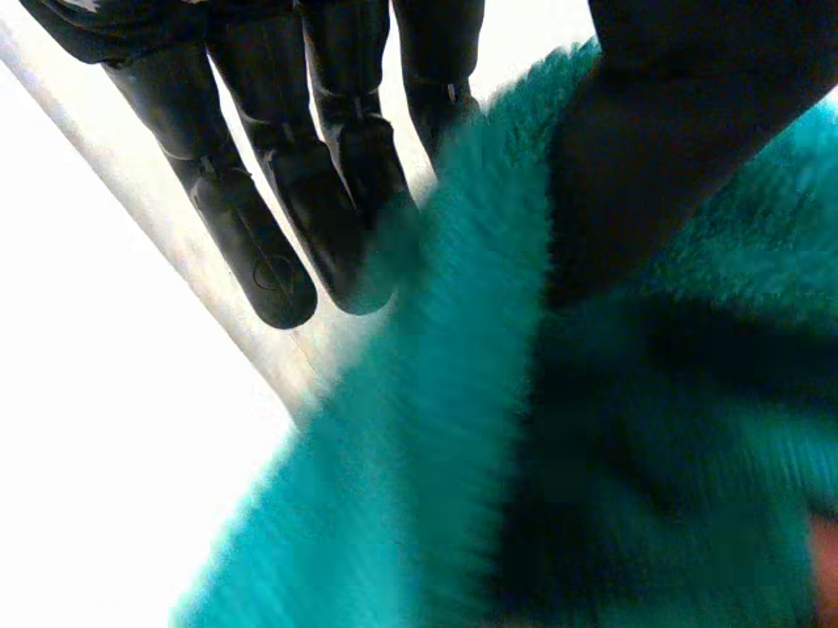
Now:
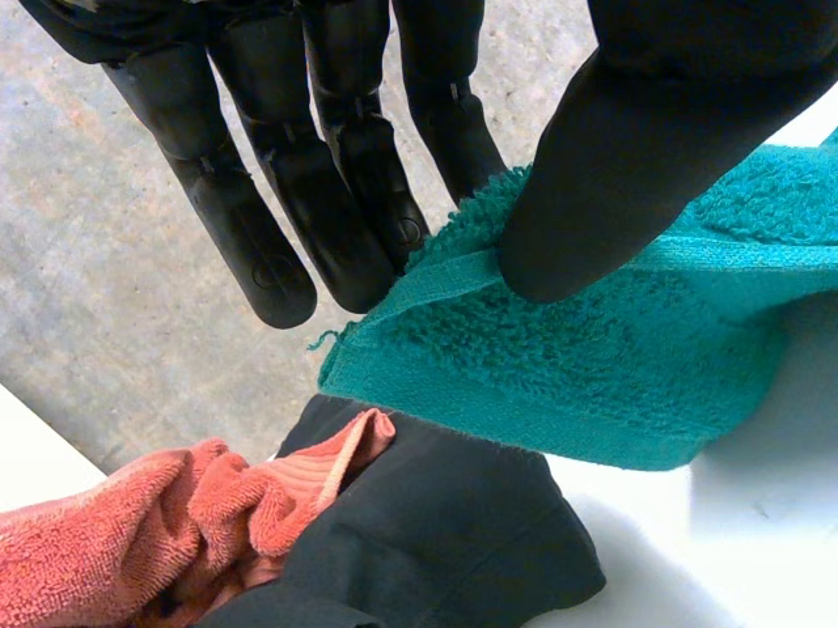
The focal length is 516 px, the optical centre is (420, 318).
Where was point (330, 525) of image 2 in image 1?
out of view
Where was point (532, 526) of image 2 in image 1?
out of view
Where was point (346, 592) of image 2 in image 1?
out of view
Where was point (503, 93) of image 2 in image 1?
out of view
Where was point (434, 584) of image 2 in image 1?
out of view
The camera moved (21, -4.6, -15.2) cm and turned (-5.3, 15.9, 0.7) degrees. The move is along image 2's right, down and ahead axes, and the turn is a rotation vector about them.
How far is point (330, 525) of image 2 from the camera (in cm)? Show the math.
Match in image 1: out of view, so can't triangulate
Depth ≈ 22.4 cm
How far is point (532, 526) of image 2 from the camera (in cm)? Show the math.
Match in image 1: out of view, so can't triangulate
Depth ≈ 21.4 cm
